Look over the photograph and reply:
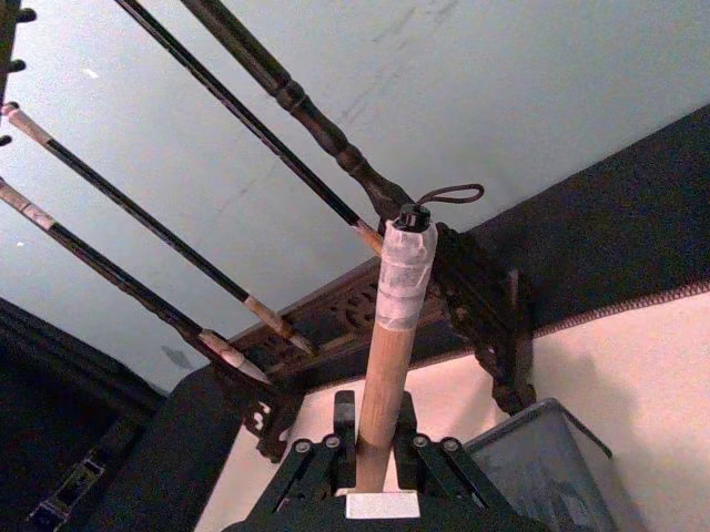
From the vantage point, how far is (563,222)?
32.5 cm

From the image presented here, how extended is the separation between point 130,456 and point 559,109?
0.892 metres

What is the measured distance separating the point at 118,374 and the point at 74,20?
77.5cm

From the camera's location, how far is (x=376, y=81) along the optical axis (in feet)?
1.167

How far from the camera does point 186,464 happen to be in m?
0.569

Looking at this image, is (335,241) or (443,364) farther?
(335,241)

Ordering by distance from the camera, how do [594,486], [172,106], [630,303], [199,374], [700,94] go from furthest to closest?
[199,374], [172,106], [700,94], [630,303], [594,486]

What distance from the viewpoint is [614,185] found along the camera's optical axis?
12.12 inches

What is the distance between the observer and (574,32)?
0.958 ft

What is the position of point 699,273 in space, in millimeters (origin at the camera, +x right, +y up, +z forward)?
(178, -3, 221)

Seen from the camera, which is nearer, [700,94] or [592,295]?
[592,295]

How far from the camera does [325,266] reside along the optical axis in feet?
1.762

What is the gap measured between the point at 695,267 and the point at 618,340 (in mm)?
55

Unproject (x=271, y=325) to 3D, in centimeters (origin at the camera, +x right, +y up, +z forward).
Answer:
(-5.9, -4.3, 31.8)

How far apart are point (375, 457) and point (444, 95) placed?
291 mm

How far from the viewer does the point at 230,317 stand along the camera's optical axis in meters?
0.685

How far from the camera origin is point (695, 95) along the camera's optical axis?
11.63 inches

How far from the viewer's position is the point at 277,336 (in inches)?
13.82

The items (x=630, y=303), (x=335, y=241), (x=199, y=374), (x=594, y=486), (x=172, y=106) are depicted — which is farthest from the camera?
(x=199, y=374)

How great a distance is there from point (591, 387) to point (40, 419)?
1.013 metres

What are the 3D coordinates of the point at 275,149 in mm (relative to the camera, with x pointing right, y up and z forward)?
(-37, 57, 210)

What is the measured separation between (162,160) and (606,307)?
455 mm

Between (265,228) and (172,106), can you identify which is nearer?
(172,106)
